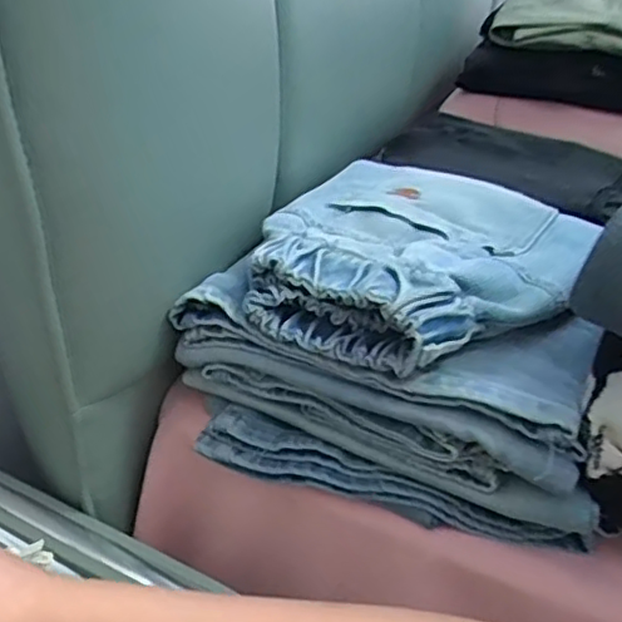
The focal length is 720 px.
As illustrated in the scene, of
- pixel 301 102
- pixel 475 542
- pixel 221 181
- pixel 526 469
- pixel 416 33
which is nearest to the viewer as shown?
pixel 526 469

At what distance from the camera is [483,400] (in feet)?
1.180

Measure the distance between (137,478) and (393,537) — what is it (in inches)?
7.60

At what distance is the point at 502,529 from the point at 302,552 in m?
0.141

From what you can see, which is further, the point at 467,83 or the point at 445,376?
the point at 467,83

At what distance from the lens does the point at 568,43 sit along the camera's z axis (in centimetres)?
66.8

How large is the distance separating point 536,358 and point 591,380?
0.105 ft

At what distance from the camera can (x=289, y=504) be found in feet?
1.515

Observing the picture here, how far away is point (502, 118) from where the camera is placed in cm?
77.0

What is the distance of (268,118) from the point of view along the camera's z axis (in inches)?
19.92

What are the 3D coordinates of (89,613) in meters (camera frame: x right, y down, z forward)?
(-0.094, 0.128, 0.297)

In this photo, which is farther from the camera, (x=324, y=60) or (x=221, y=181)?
(x=324, y=60)

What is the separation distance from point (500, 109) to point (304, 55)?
0.219m

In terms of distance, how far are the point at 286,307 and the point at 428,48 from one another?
454 millimetres

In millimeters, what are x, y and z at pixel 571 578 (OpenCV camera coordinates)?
(142, 147, 386)

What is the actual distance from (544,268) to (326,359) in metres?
0.147

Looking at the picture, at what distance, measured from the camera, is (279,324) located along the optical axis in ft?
1.348

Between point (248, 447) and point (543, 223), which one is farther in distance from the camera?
point (543, 223)

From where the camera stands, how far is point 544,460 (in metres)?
0.357

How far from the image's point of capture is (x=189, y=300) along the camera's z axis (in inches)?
17.25

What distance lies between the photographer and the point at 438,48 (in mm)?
771

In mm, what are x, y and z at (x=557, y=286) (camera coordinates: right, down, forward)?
(142, -13, 420)

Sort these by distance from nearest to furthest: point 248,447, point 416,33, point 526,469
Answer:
point 526,469 → point 248,447 → point 416,33
